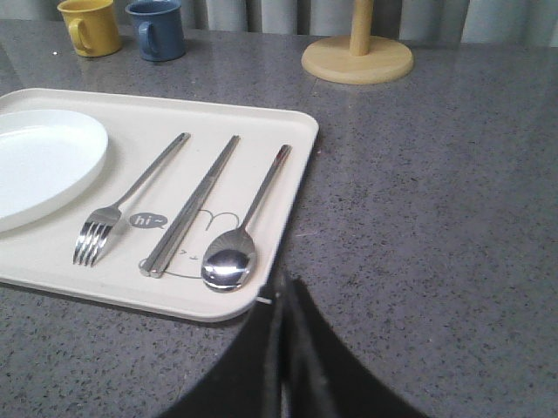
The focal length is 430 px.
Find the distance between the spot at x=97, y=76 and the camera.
It's roughly 0.575 meters from the lens.

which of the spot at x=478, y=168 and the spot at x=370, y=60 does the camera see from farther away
The spot at x=370, y=60 is the farther one.

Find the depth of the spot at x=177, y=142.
0.430 meters from the camera.

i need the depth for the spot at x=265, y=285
The spot at x=265, y=285 sits about 0.290 meters away.

